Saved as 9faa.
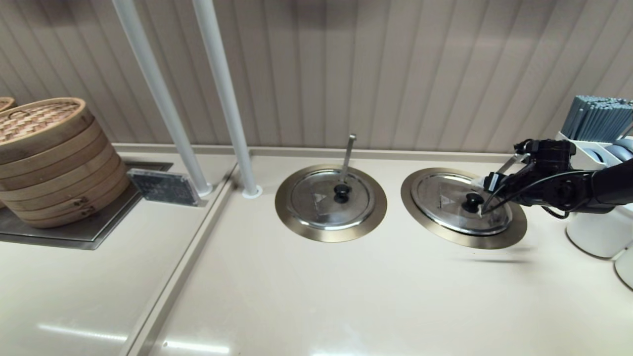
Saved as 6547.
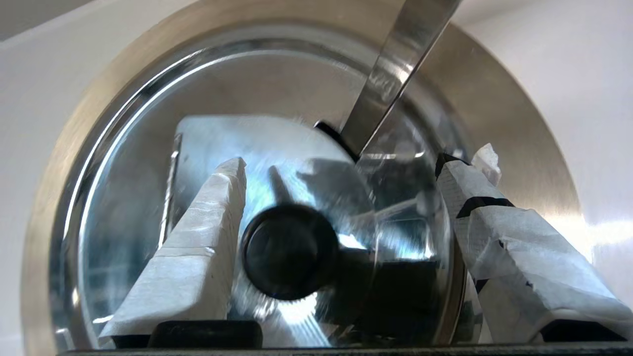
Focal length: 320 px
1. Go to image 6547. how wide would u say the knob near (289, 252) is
Roughly 31 millimetres.
